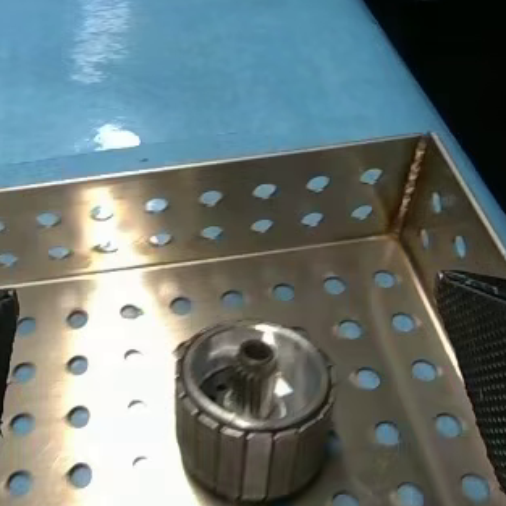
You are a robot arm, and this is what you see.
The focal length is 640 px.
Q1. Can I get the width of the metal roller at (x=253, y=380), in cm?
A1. Around 3.6 centimetres, I'd say.

